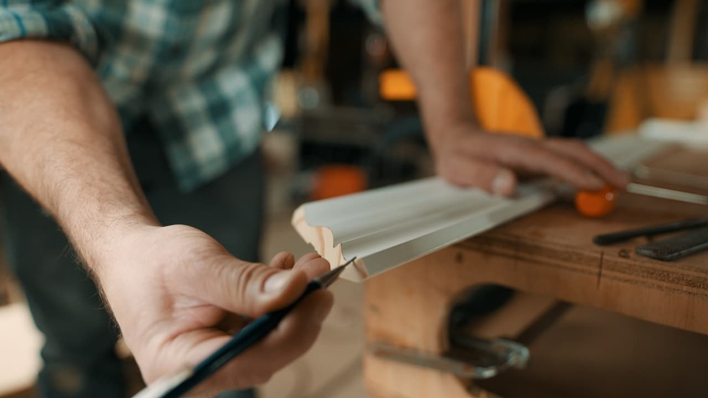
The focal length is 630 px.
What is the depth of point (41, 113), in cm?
50.4
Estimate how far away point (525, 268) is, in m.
0.559
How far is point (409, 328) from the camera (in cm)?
63.4
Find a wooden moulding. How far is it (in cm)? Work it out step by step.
Pixel: (425, 215)
Edges: (306, 241), (664, 144)
Span in the image = √((664 - 306)² + (241 - 144)²) = 371 px
Actual span ≈ 32.0 cm
Depth = focal length × actual span / span in the image = 630 × 32.0 / 371 = 54.3 cm
